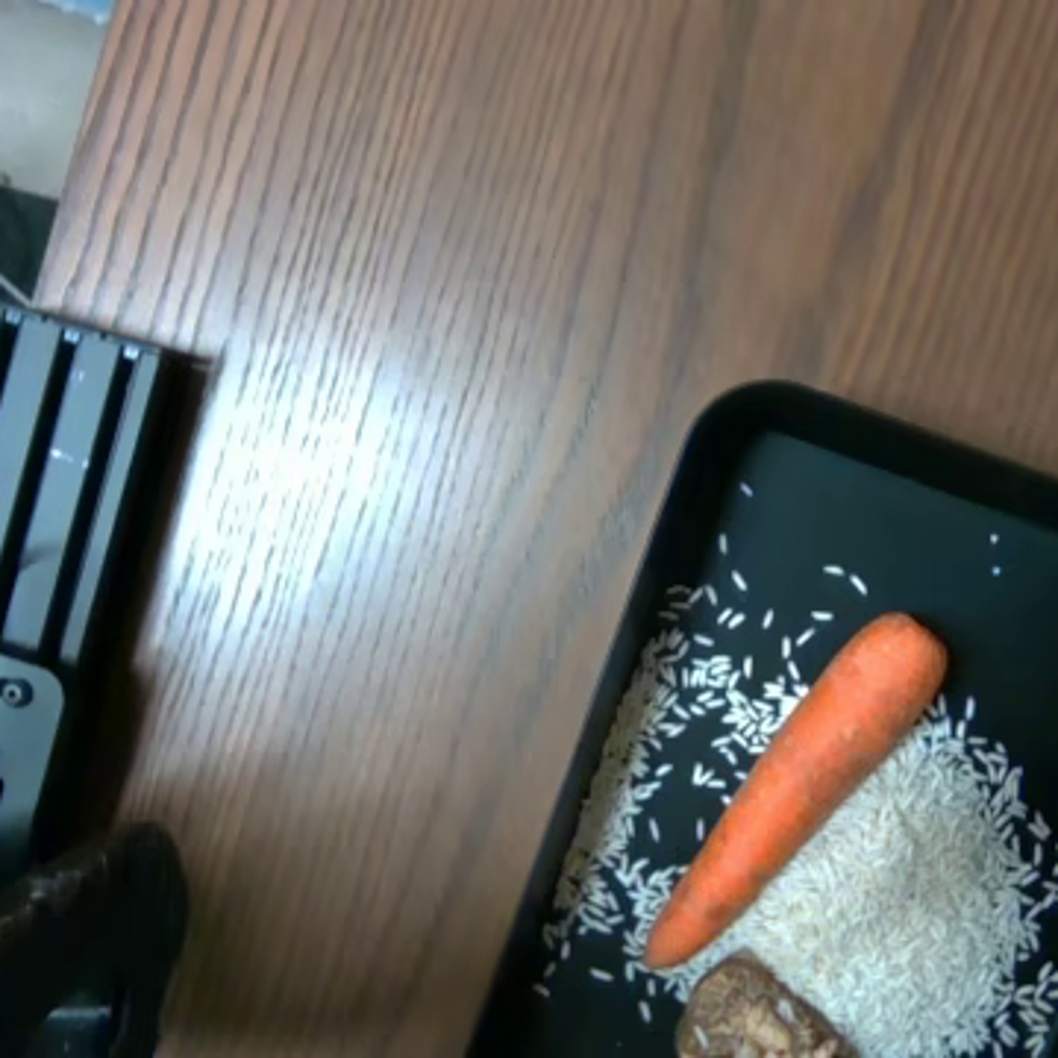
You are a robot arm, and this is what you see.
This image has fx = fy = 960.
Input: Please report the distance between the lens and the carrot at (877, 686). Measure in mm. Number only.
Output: 278
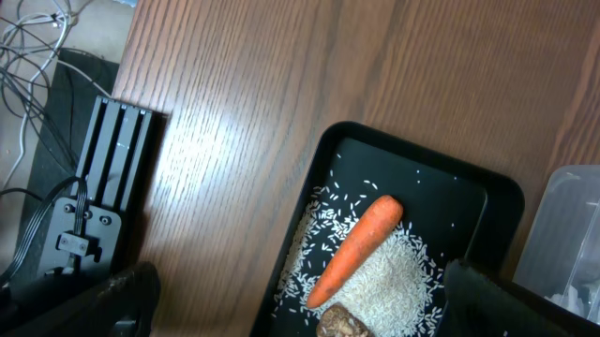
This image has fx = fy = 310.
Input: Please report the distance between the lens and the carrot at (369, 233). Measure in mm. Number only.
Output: 280
